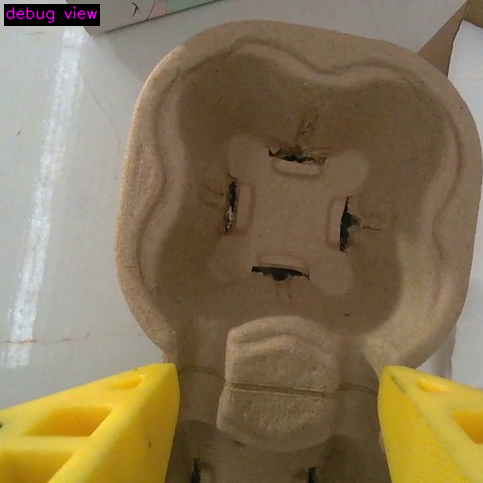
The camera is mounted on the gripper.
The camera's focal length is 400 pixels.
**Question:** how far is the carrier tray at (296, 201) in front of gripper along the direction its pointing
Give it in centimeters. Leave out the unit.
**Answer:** 7.5

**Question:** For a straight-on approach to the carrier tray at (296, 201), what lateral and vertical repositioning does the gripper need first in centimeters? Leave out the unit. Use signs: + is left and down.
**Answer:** [-0.7, -1.7]

